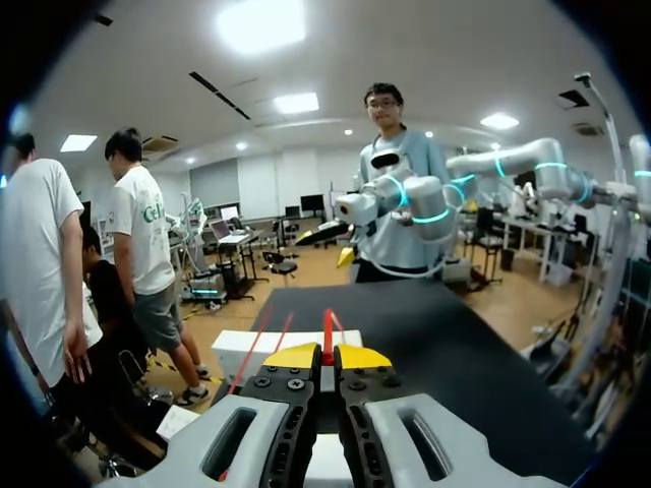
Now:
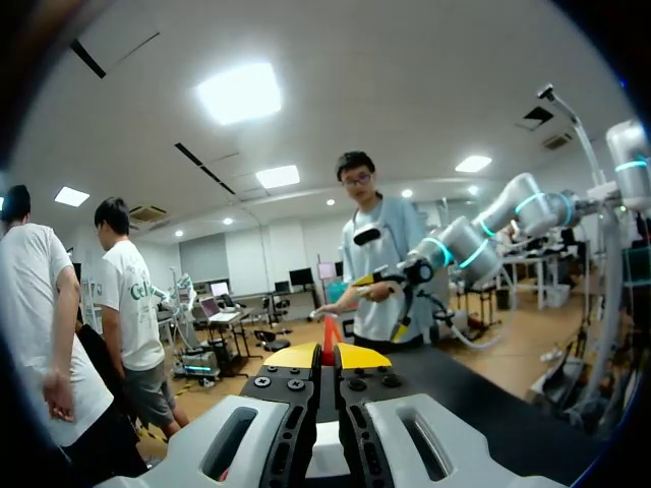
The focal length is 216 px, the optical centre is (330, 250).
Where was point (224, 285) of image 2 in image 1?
[234, 209]
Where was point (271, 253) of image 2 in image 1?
[283, 179]
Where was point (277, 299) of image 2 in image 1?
[286, 223]
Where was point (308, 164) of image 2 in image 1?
[329, 92]
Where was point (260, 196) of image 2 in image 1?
[276, 122]
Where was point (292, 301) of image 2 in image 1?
[301, 226]
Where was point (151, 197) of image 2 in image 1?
[162, 128]
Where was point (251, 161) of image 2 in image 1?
[269, 87]
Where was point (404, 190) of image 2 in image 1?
[426, 131]
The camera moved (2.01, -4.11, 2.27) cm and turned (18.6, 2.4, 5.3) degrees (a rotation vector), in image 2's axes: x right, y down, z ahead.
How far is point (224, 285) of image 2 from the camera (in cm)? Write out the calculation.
In image 1: (234, 209)
Lens distortion: too large to triangulate
Estimated depth ≈ 478.7 cm
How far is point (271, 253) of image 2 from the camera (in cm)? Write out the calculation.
In image 1: (283, 179)
Lens distortion: small
Corrected for the turn = (283, 179) rotated by (-18.6, -2.4, -5.3) degrees = (273, 256)
Shift in y = 256 - 253 = 3 px, too small to triangulate
Estimated depth ≈ 489.4 cm
